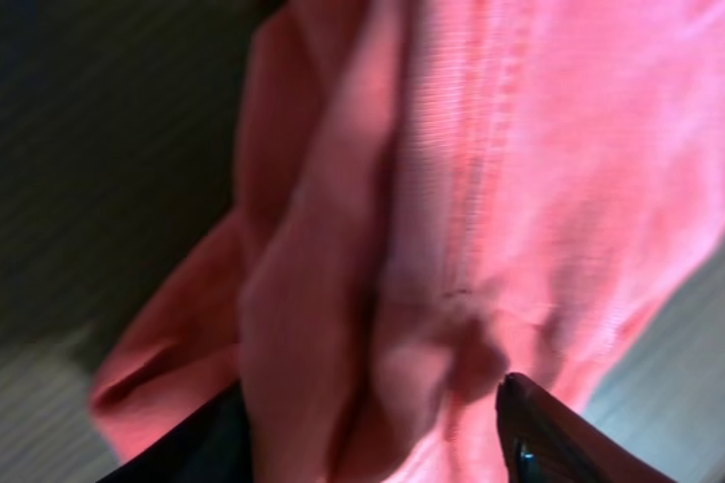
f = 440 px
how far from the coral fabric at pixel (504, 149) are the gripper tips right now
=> 8.5cm
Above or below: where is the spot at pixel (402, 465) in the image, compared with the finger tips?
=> below
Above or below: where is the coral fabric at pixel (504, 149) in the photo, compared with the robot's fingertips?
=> above
